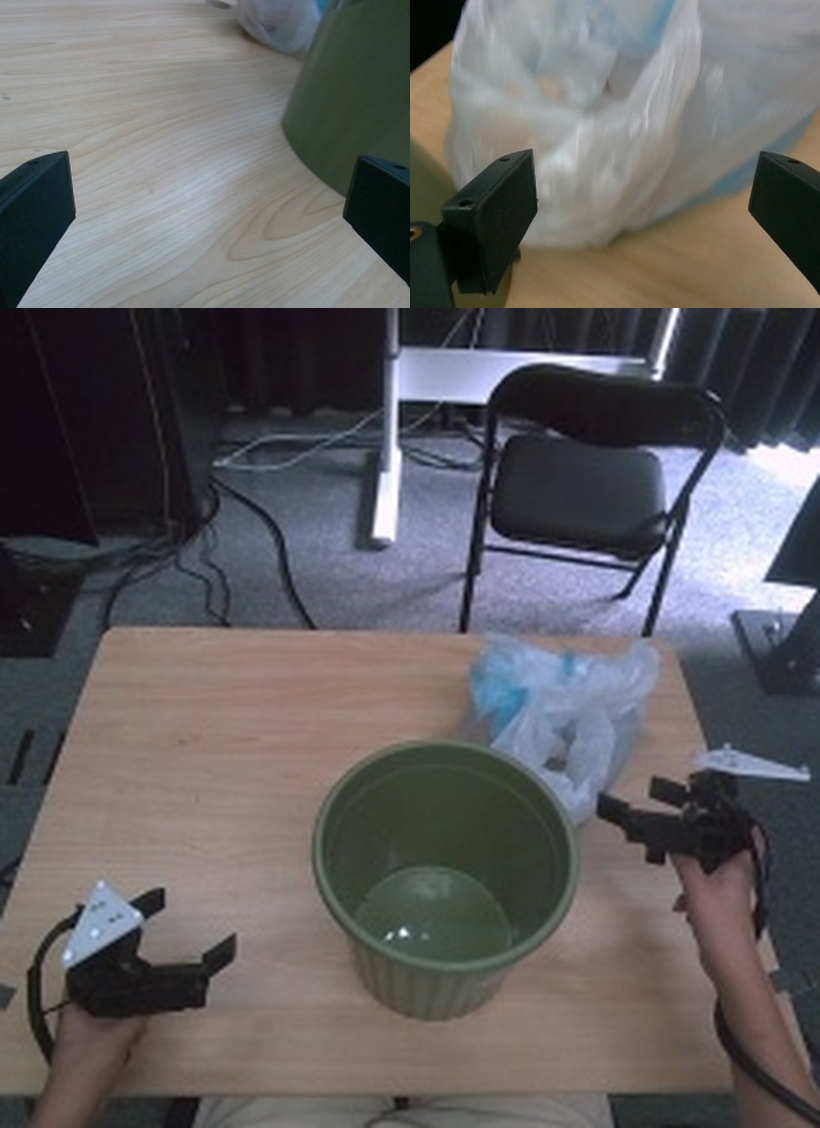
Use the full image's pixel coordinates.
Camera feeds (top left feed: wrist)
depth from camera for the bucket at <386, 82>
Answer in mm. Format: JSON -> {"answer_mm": 175}
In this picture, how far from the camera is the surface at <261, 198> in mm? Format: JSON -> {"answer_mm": 196}
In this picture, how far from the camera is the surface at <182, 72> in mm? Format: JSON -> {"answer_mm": 296}
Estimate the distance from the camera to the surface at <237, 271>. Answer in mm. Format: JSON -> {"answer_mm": 154}
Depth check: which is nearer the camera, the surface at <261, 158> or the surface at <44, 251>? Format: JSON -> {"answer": "surface at <44, 251>"}
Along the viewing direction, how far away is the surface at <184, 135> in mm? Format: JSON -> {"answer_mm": 224}
